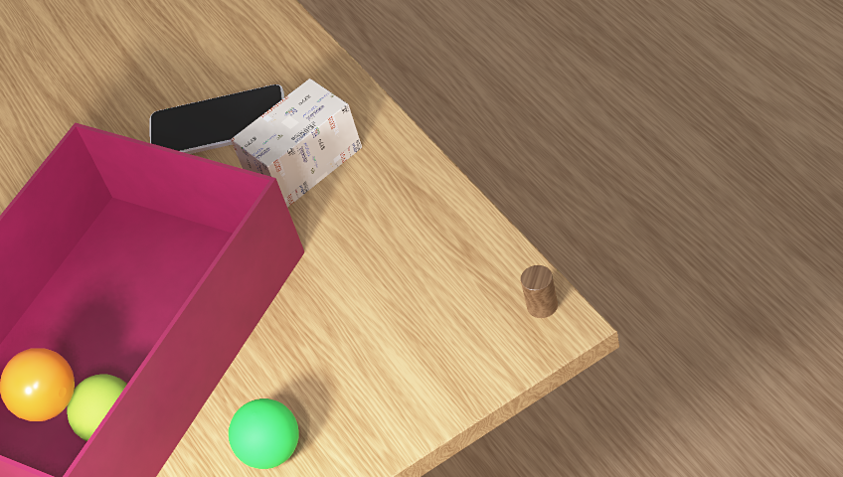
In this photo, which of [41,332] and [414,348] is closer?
[414,348]

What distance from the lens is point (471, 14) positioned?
113.42 inches

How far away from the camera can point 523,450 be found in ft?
7.437

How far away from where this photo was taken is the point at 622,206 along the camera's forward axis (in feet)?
8.277

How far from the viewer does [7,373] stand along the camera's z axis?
1491 mm

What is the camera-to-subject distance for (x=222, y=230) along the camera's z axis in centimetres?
171.3

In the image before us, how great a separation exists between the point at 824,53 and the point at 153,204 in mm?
1363

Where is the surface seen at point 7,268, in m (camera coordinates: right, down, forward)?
(-0.434, 0.032, 1.649)

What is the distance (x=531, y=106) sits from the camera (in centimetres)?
270.2

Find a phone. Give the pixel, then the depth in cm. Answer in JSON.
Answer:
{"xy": [211, 119], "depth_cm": 182.1}

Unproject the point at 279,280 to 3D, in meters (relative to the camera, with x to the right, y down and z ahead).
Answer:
(-0.148, 0.044, 1.642)

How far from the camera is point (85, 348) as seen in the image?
164.3 cm

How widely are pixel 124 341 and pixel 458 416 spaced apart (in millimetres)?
376

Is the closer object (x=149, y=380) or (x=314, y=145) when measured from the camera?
(x=149, y=380)

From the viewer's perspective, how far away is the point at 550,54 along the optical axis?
277.6 centimetres

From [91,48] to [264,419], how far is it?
0.690 meters

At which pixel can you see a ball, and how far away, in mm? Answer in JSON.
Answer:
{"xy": [263, 433], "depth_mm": 1460}

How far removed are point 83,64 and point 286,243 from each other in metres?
0.467

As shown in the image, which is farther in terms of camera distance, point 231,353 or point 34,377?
point 231,353
